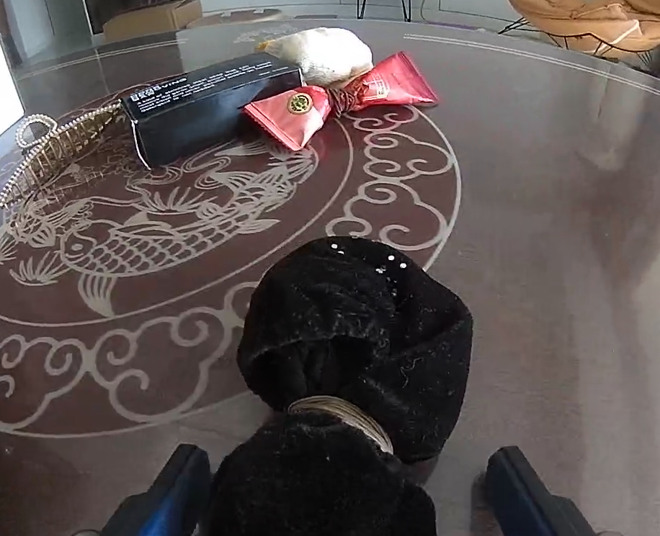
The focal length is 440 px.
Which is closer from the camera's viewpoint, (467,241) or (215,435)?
(215,435)

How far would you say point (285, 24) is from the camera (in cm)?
47.5

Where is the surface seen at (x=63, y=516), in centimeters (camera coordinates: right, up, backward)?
(-8.6, -7.4, -10.5)

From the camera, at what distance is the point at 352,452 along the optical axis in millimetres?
85

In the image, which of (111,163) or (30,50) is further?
(30,50)

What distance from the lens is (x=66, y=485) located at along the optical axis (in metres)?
0.113

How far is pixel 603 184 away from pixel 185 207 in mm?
228

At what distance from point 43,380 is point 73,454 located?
0.038m

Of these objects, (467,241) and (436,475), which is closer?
(436,475)

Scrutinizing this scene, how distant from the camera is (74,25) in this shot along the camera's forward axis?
3354mm

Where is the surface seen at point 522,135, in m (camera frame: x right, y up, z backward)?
(0.119, 0.087, -0.254)

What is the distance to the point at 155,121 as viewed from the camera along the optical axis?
0.221 metres

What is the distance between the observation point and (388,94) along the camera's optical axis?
0.264m

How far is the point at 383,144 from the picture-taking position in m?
0.243

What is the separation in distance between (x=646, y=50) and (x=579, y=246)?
1.993 metres

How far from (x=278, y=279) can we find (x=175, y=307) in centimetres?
6.6

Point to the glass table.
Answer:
(625, 243)

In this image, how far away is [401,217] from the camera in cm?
19.5

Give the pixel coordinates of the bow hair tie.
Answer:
(344, 438)
